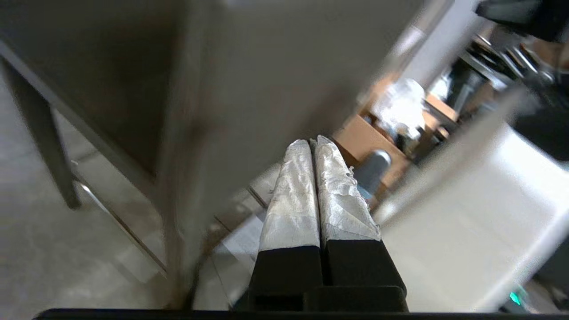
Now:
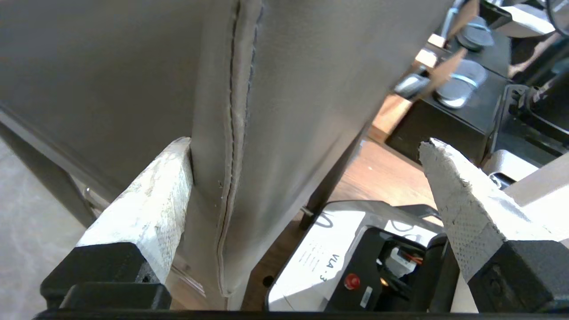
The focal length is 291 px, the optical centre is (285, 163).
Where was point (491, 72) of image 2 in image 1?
hidden
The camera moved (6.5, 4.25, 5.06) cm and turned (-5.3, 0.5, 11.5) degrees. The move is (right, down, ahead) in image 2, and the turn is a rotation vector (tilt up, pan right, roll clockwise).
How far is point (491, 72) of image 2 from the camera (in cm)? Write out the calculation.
In image 1: hidden, so can't triangulate
Estimated depth ≈ 101.2 cm
